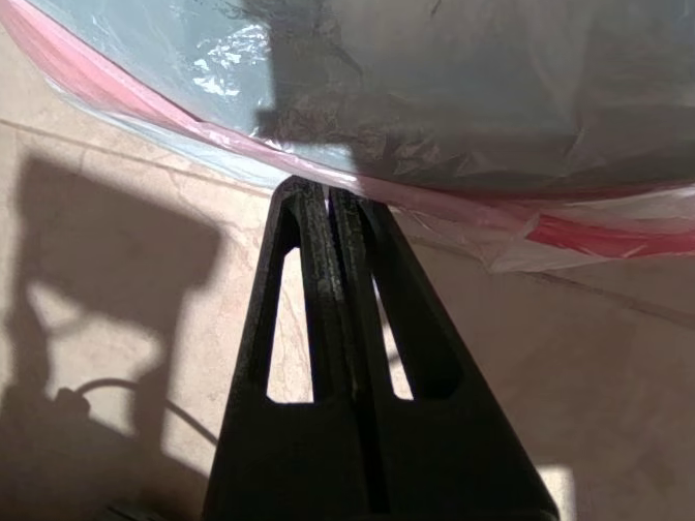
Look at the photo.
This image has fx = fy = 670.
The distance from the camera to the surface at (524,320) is 0.38 m.
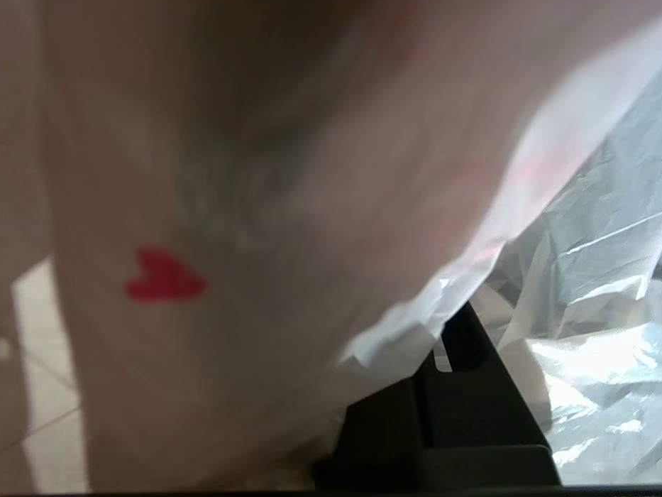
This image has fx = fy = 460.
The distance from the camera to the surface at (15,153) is 0.27 m.
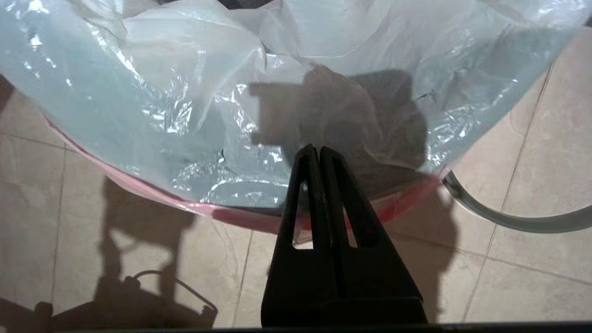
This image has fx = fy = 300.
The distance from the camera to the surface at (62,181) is 0.45 m.
